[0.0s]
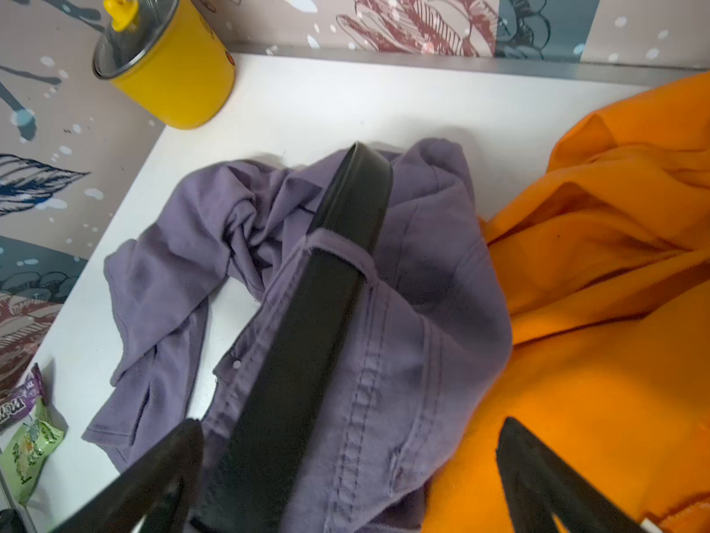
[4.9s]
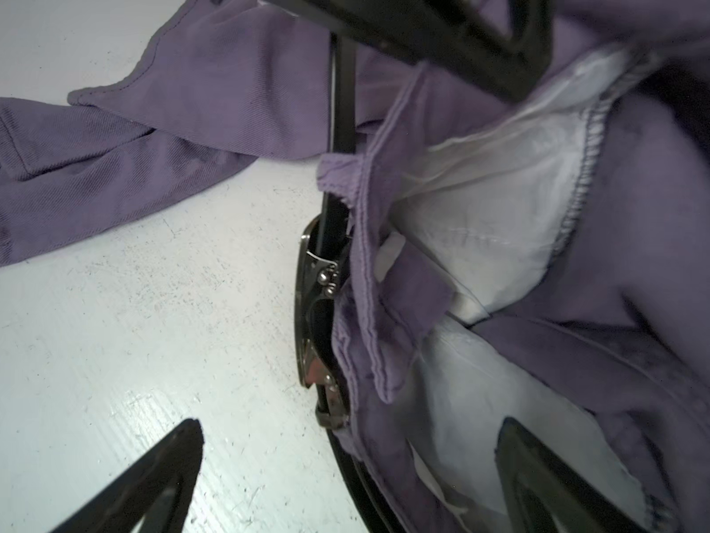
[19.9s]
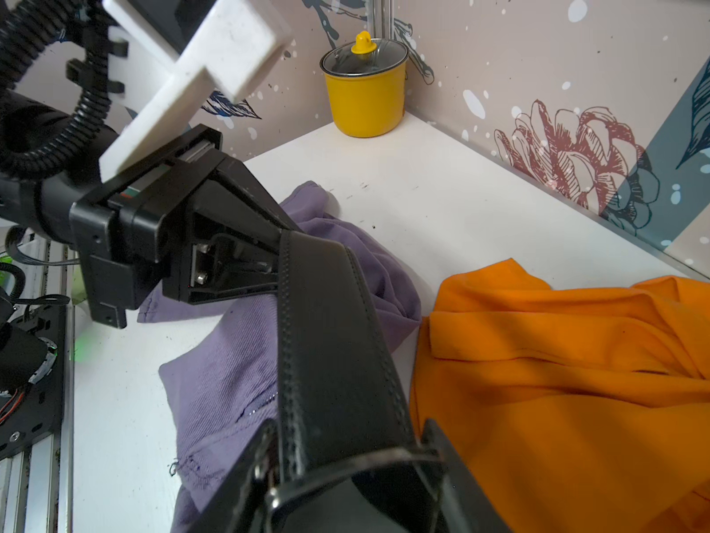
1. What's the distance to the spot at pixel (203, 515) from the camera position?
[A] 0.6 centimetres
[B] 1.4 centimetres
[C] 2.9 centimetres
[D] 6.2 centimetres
[D] 6.2 centimetres
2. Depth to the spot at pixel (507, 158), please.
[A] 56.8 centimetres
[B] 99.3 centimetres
[A] 56.8 centimetres
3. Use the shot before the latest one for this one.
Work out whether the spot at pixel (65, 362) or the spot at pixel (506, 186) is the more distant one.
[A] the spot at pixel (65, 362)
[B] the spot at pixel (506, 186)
[A] the spot at pixel (65, 362)
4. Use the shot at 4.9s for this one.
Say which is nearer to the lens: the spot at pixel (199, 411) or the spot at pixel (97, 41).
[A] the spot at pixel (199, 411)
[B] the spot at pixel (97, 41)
[A] the spot at pixel (199, 411)
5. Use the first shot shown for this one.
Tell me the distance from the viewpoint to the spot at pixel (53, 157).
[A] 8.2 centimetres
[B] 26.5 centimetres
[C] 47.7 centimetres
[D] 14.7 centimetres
[C] 47.7 centimetres
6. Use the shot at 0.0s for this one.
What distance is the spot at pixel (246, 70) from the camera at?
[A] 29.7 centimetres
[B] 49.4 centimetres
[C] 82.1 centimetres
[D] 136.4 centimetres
[B] 49.4 centimetres
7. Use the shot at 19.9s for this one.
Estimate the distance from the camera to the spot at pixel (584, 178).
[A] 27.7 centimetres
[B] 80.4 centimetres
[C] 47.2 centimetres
[C] 47.2 centimetres
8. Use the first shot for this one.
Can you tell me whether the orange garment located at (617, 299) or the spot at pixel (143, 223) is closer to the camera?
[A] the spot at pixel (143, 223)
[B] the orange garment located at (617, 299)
[B] the orange garment located at (617, 299)
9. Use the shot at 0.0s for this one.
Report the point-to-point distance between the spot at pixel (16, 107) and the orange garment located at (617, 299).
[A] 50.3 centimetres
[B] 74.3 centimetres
[B] 74.3 centimetres
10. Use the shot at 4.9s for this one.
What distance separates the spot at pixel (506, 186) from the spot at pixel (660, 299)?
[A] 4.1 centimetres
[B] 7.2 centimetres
[B] 7.2 centimetres
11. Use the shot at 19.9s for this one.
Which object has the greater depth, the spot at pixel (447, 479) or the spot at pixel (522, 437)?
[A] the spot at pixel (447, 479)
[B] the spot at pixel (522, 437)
[B] the spot at pixel (522, 437)
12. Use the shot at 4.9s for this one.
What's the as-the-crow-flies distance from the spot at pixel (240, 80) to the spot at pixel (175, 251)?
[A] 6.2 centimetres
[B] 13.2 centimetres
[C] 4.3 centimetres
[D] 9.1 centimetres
[B] 13.2 centimetres
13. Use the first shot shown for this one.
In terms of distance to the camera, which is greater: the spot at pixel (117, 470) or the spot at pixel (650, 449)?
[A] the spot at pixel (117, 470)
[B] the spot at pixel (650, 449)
[A] the spot at pixel (117, 470)
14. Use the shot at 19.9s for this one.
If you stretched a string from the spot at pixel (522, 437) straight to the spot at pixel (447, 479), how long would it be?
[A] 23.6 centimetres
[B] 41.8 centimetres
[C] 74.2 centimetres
[A] 23.6 centimetres
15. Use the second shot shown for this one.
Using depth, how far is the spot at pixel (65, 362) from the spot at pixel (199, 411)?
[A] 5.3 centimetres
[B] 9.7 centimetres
[B] 9.7 centimetres
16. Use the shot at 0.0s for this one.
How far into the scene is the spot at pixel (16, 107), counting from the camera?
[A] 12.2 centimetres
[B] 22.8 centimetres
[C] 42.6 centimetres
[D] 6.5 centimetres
[C] 42.6 centimetres
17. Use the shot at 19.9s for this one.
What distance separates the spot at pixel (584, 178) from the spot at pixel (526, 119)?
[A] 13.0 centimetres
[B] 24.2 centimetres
[A] 13.0 centimetres
